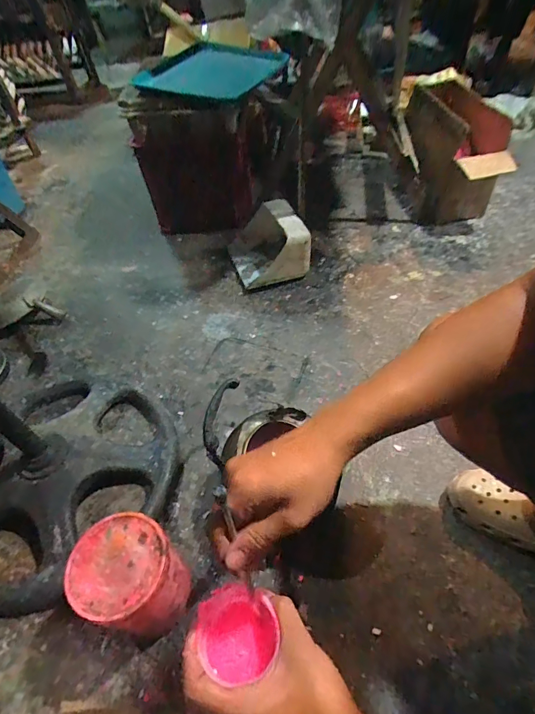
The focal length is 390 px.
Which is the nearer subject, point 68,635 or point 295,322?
point 68,635

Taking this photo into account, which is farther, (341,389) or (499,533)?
(341,389)

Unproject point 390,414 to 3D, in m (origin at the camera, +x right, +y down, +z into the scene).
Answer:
(0.110, 0.051, 0.346)

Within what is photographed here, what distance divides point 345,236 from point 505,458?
3.272 ft

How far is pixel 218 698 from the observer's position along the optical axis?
1.010 feet

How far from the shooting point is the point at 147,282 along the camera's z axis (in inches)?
47.48

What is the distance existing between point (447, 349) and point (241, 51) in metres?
1.357

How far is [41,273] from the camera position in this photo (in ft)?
4.239

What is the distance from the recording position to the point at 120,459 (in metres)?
0.778

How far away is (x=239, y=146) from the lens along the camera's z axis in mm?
1253

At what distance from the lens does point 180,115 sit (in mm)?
1087

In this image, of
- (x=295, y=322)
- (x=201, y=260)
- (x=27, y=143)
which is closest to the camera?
(x=295, y=322)

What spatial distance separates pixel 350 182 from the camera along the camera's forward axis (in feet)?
4.658

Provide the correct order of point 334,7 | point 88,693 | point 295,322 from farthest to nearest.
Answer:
point 295,322 → point 334,7 → point 88,693

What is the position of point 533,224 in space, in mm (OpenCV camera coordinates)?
(792, -394, 1155)

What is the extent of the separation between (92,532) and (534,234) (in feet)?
4.362

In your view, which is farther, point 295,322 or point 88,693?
point 295,322

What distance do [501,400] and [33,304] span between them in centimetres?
117.8

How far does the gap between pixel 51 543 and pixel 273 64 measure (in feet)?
4.714

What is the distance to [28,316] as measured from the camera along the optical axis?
115.1 centimetres

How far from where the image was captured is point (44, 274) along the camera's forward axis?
1287 millimetres

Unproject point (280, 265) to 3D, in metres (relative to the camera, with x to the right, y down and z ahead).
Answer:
(0.037, -0.261, 1.104)

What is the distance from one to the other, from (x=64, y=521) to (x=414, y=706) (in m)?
0.628
